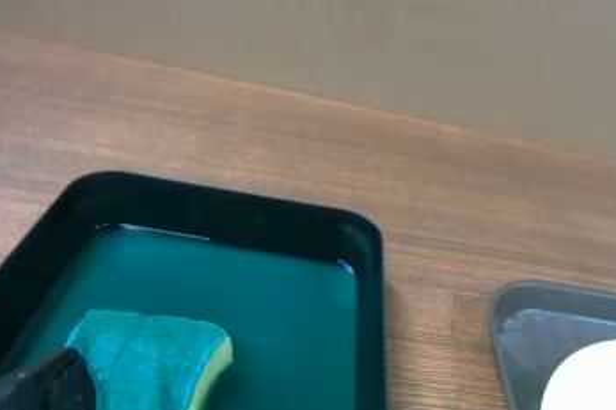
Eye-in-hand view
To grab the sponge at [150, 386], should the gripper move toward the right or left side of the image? left
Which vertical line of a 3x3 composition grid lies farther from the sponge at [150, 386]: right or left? right
